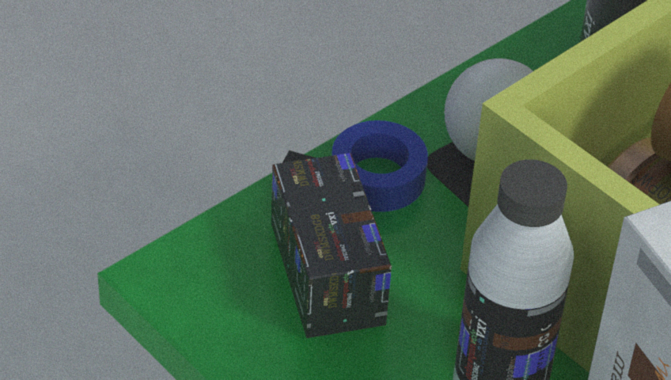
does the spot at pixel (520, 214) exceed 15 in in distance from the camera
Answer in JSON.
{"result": true}
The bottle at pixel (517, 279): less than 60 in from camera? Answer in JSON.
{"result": true}
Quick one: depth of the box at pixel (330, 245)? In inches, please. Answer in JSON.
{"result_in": 35.8}
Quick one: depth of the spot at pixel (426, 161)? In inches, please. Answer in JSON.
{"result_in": 39.2}
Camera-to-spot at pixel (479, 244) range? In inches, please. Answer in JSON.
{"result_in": 32.7}
